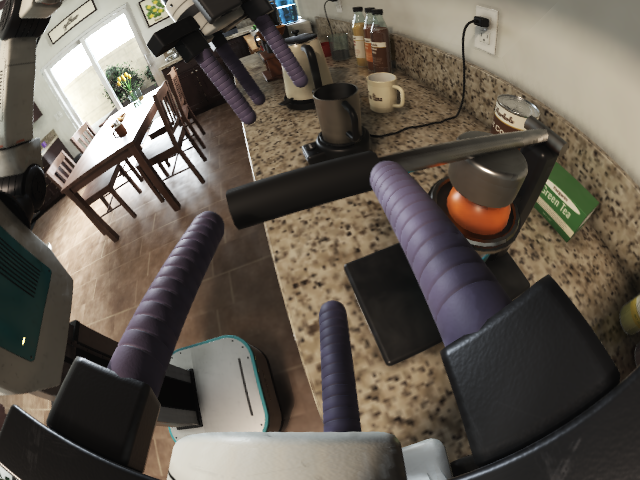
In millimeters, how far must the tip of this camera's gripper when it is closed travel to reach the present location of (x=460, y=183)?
150

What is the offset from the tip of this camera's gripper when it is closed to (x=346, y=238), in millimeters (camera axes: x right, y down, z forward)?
(51, -2, 316)

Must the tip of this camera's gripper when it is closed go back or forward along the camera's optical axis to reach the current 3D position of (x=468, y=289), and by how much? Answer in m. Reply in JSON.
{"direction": "back", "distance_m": 0.095}

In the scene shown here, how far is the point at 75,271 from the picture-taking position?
1.941m

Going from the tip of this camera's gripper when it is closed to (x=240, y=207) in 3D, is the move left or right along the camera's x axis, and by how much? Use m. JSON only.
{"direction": "left", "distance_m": 0.039}

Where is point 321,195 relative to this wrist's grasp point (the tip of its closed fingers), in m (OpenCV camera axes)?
(0.007, -0.026, 0.016)

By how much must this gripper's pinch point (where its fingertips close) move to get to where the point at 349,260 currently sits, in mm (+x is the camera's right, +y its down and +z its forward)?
(53, 33, 289)

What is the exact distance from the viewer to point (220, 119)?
298.4 cm

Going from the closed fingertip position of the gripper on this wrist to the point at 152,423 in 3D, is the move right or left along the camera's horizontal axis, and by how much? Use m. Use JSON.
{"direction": "left", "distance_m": 0.039}

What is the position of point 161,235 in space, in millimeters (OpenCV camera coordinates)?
(-1285, -36, 1928)

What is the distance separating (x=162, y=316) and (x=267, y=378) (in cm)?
114.8

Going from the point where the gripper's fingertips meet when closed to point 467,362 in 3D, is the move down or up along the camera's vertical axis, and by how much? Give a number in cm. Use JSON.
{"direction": "down", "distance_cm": 2.1}

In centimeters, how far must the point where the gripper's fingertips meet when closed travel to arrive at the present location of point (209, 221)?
5.2

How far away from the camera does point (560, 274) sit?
329 mm

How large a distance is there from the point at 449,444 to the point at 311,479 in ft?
1.151

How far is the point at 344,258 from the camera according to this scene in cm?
43.4

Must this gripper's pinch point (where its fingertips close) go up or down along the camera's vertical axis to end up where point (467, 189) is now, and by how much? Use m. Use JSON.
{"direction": "up", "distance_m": 0.042}

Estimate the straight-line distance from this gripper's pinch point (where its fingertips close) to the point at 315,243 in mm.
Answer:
321

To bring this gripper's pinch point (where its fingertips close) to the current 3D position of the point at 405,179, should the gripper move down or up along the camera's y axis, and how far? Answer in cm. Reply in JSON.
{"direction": "up", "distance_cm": 2.1}

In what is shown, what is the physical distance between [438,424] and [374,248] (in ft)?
0.937
